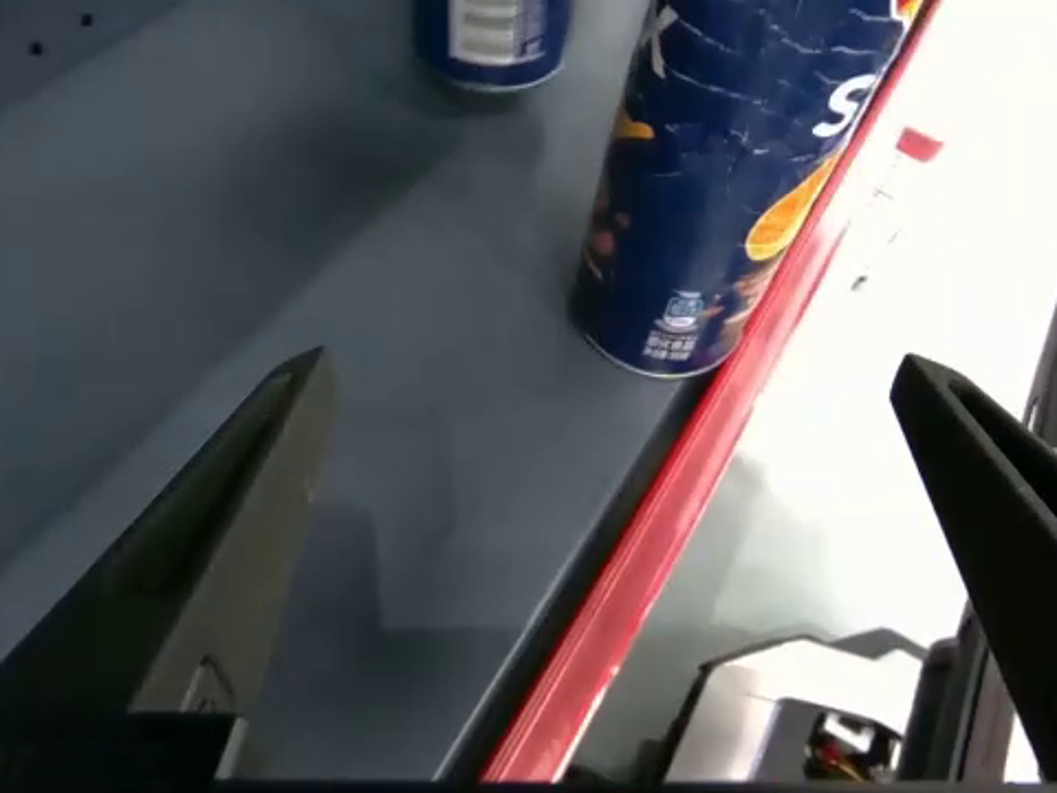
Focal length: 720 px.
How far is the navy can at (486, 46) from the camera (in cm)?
29.0
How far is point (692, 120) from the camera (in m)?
0.183
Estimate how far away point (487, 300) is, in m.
0.269
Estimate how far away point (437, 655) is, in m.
0.206
